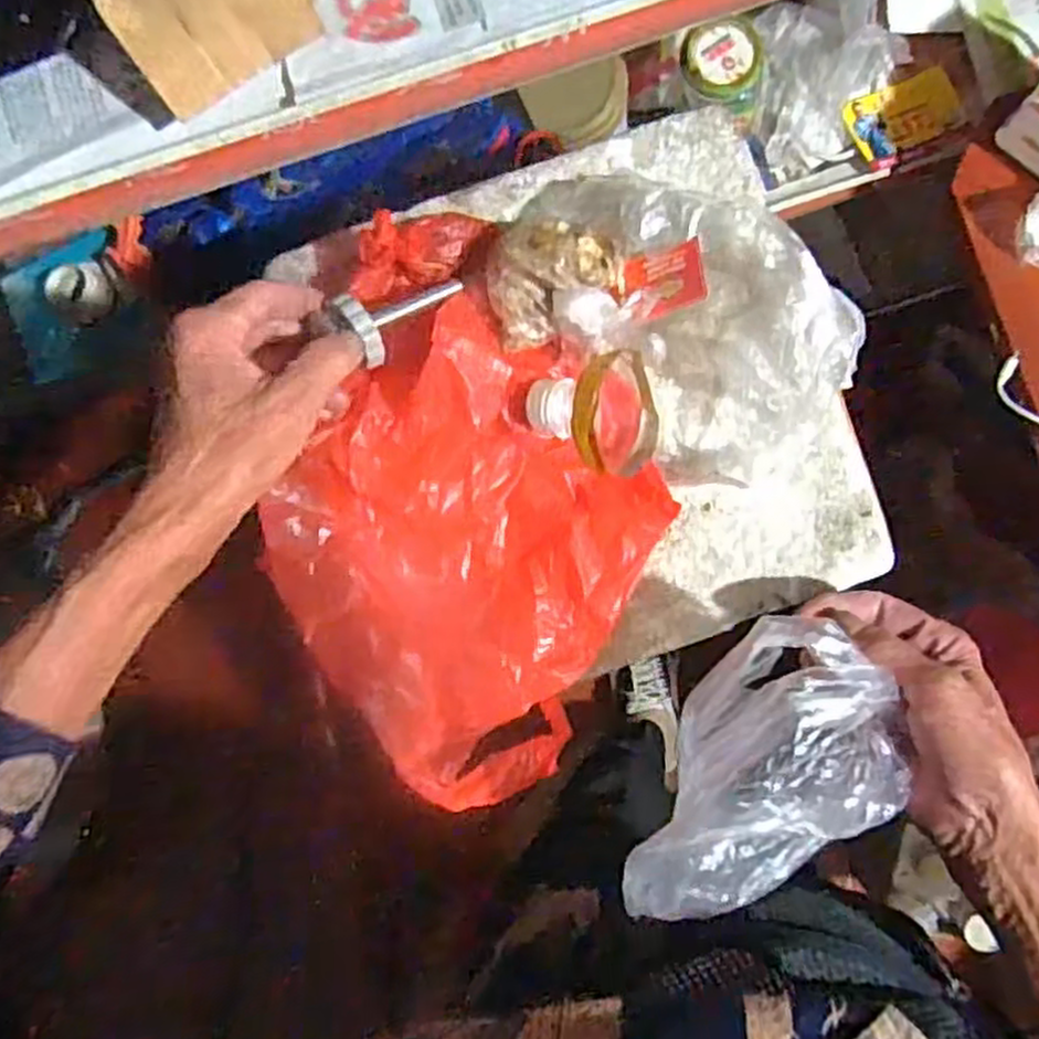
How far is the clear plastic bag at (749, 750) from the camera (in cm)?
38.6
